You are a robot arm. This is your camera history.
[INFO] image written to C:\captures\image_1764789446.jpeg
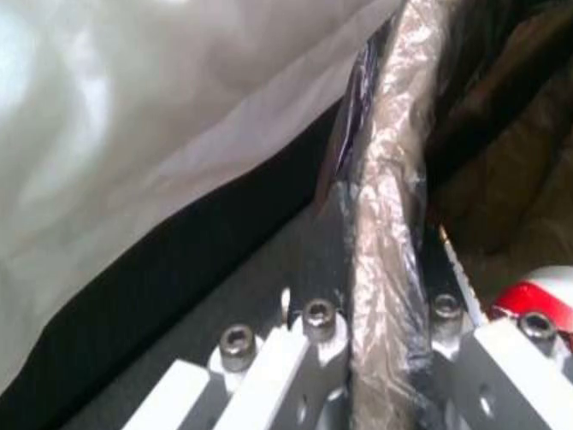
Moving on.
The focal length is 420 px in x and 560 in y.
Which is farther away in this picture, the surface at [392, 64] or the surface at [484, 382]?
the surface at [392, 64]
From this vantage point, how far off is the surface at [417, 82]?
roughly 4.4 inches
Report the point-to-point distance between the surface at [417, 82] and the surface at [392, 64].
roughly 0.3 inches
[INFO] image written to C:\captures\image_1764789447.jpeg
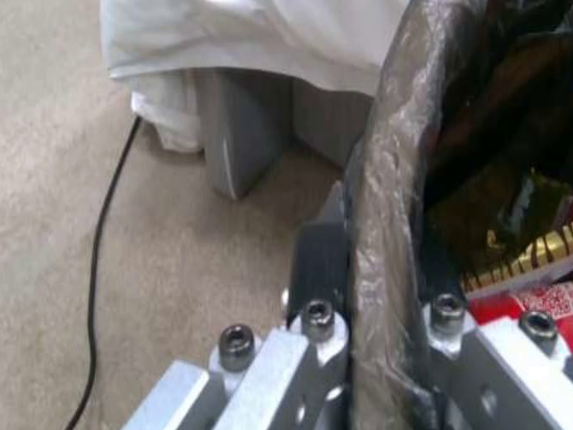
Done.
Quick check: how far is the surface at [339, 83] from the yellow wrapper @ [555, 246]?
roughly 6.5 inches
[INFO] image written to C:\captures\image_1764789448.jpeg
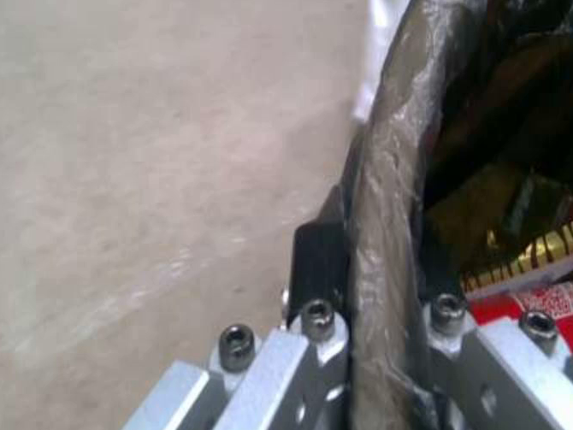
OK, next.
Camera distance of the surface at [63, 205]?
roughly 22.3 inches
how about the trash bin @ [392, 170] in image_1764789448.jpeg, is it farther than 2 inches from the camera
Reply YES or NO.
YES
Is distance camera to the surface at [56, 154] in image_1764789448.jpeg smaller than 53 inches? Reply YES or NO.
YES
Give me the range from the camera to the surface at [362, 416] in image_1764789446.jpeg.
roughly 3.6 inches
